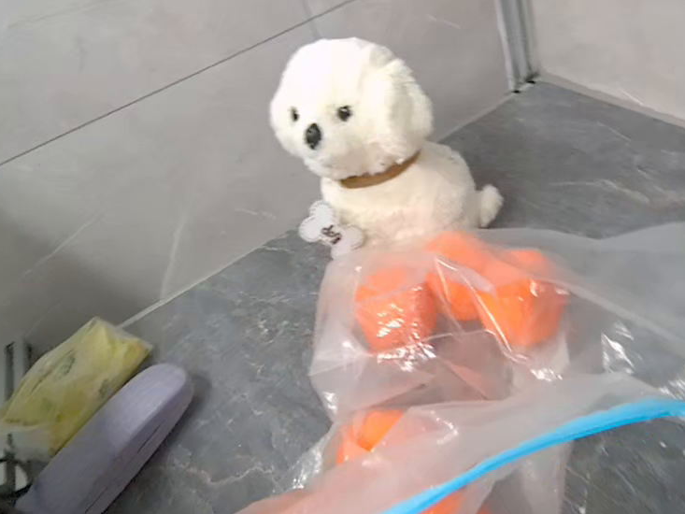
viewer distance to the spot at pixel x=98, y=14:
0.671 meters
estimated depth of the spot at pixel x=45, y=471:
0.540 meters
closer: the spot at pixel x=174, y=330 or the spot at pixel x=202, y=262:
the spot at pixel x=174, y=330
foreground pick, the spot at pixel x=324, y=153 vs the spot at pixel x=677, y=138:
the spot at pixel x=324, y=153
real distance the spot at pixel x=98, y=14 to the spot at pixel x=45, y=471:
0.407 meters
